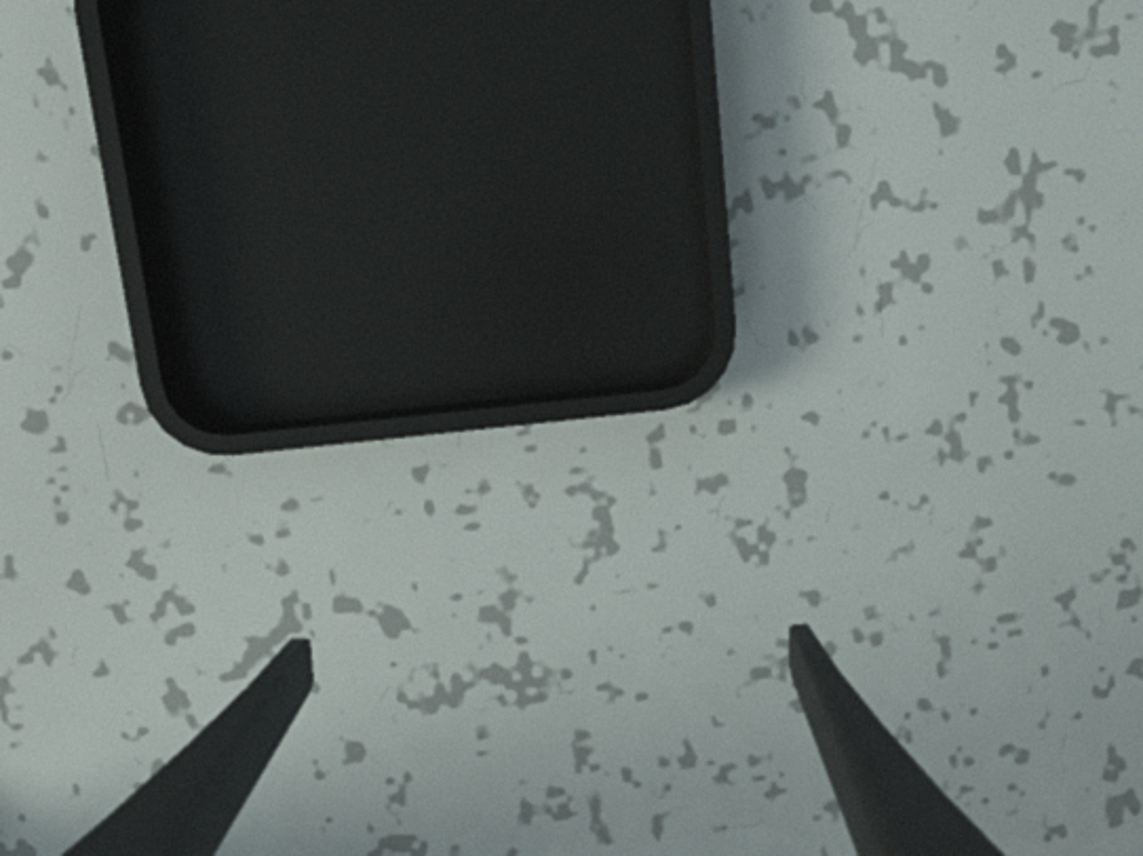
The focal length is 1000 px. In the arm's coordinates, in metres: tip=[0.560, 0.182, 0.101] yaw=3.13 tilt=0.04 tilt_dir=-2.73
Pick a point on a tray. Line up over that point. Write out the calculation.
Tray: pixel (412, 159)
Where the gripper would land: (562, 410)
Gap right in the picture ≈ -0.040 m
Gap up in the picture ≈ 0.076 m
Picture right, in the arm's axes = (cos(yaw), sin(yaw)) = (cos(3.13), sin(3.13)) = (-1.000, 0.012)
Picture up, in the arm's axes = (-sin(yaw), cos(yaw)) = (-0.012, -1.000)
Move = gap right · picture right + gap up · picture up = -0.040 · (-1.000, 0.012) + 0.076 · (-0.012, -1.000) = (0.039, -0.076) m
New position = tip + move = (0.560, 0.182) + (0.039, -0.076) = (0.599, 0.106) m
Distance to move = √(0.039² + (-0.076)²) = 0.085 m
Lined up before the move (within 0.02 m)? 0.085 ≥ 0.02, so no
